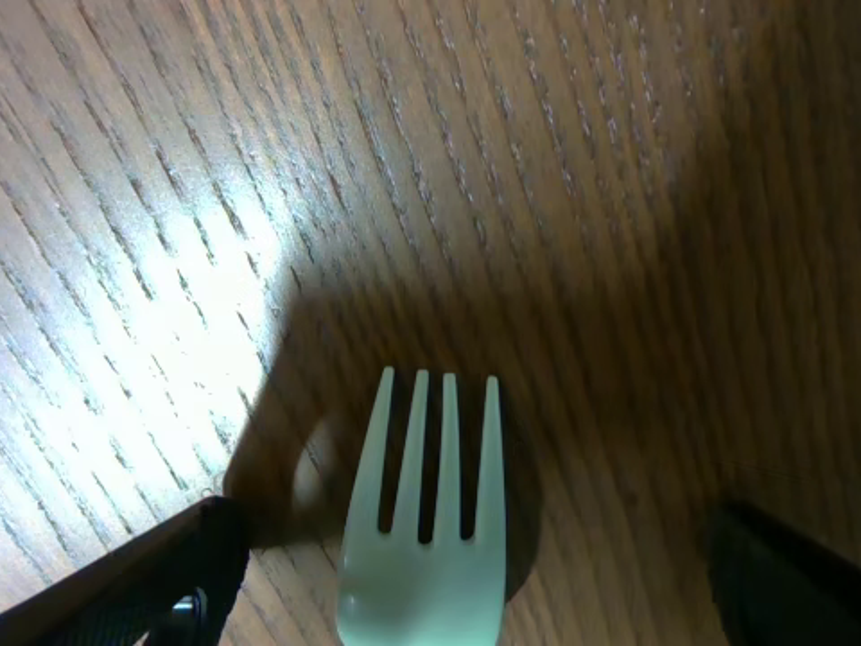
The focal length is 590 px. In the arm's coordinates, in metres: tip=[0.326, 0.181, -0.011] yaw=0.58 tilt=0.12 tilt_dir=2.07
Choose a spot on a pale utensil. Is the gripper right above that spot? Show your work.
Pale utensil: at (420, 591)
Spot straight below the gripper: (464, 529)
Gap right in the picture ≈ -0.006 m
Gap up in the picture ≈ -0.003 m
Picture right, in the arm's axes = (cos(yaw), sin(yaw)) = (cos(0.58), sin(0.58)) = (0.836, 0.548)
Picture up, in the arm's axes = (-sin(yaw), cos(yaw)) = (-0.548, 0.836)
Move = gap right × picture right + gap up × picture up = -0.006 × (0.836, 0.548) + (-0.003) × (-0.548, 0.836) = (-0.003, -0.006) m
Goal = tip + move = (0.326, 0.181) + (-0.003, -0.006) = (0.323, 0.175) m
Length of the move = √((-0.003)² + (-0.006)²) = 0.007 m
Lined up (within 0.02 m)? 0.007 < 0.02, so yes
